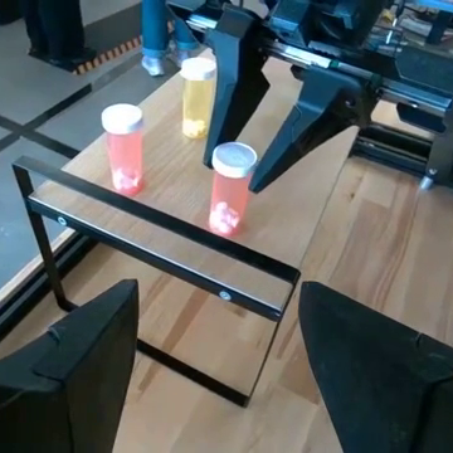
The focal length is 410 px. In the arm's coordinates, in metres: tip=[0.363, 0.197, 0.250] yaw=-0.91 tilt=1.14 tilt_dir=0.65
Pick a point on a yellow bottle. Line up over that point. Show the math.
Yellow bottle: at (196, 71)
Spot straight below the gripper: below the picture
Error right in the picture: about -0.003 m
Error up in the picture: about 0.250 m
Picture right, in the arm's axes = (cos(yaw), sin(yaw)) = (cos(-0.91), sin(-0.91)) = (0.614, -0.790)
Picture up, in the arm's axes = (-sin(yaw), cos(yaw)) = (0.790, 0.614)
Move = error right * picture right + error up * picture up = -0.003 * (0.614, -0.790) + 0.250 * (0.790, 0.614) = (0.196, 0.156) m
New position = tip + move = (0.363, 0.197) + (0.196, 0.156) = (0.559, 0.353) m
Distance to move = sqrt(0.196^2 + 0.156^2) = 0.251 m
Already lined up (within 0.02 m)? 0.251 >= 0.02, so no
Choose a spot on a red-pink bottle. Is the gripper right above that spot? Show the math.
Red-pink bottle: at (121, 115)
Spot straight below the gripper: below the picture
Error right in the picture: about -0.054 m
Error up in the picture: about 0.178 m
Picture right, in the arm's axes = (cos(yaw), sin(yaw)) = (cos(-0.91), sin(-0.91)) = (0.614, -0.790)
Picture up, in the arm's axes = (-sin(yaw), cos(yaw)) = (0.790, 0.614)
Move = error right * picture right + error up * picture up = -0.054 * (0.614, -0.790) + 0.178 * (0.790, 0.614) = (0.107, 0.152) m
New position = tip + move = (0.363, 0.197) + (0.107, 0.152) = (0.470, 0.349) m
Distance to move = sqrt(0.107^2 + 0.152^2) = 0.186 m
Lined up (within 0.02 m)? 0.186 >= 0.02, so no
